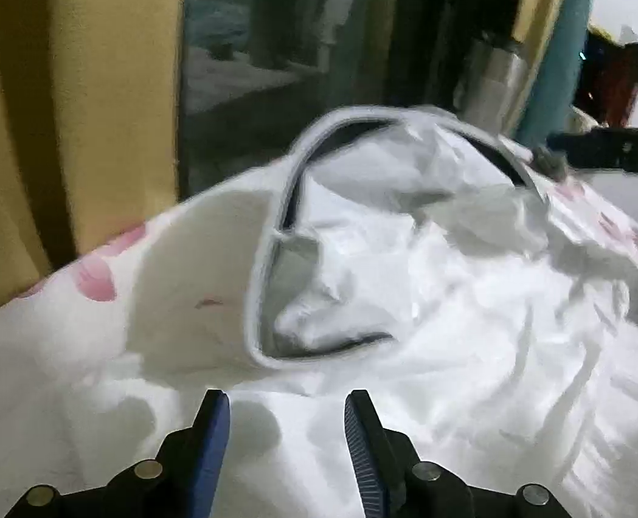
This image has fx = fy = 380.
**Quick check: how far is the surface at column 257, row 397 from the surface at column 42, row 143?
A: 7.0 inches B: 3.8 inches C: 2.1 inches**
A: 7.0 inches

**What depth would a depth sensor at the camera report for the surface at column 598, row 380?
A: 33.6 inches B: 4.0 inches C: 16.5 inches D: 8.2 inches**
D: 8.2 inches

**Please tell me the depth of the surface at column 257, row 397 as seen from the camera.
A: 6.7 inches B: 4.5 inches C: 3.0 inches D: 2.0 inches**
A: 6.7 inches

**How far away does the surface at column 42, row 143 sit from the point where this was shot?
A: 6.1 inches B: 2.3 inches C: 3.7 inches**
A: 6.1 inches

